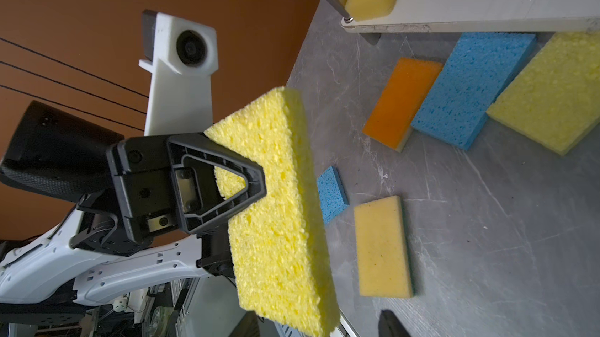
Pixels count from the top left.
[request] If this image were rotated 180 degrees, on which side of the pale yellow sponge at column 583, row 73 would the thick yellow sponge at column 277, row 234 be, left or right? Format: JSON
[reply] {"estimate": "right"}
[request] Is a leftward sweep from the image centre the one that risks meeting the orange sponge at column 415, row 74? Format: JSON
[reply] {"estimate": "no"}
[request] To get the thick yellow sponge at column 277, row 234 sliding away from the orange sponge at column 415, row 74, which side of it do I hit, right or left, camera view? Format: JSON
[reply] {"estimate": "right"}
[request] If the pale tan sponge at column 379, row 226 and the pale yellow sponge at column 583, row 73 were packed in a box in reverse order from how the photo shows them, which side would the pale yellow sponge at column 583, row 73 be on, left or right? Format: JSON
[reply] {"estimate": "left"}
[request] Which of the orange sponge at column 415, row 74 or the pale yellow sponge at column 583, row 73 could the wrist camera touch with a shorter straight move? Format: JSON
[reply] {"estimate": "the pale yellow sponge"}
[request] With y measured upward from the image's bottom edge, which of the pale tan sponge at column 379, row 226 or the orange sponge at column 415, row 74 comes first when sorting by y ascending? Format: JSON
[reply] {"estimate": "the pale tan sponge"}
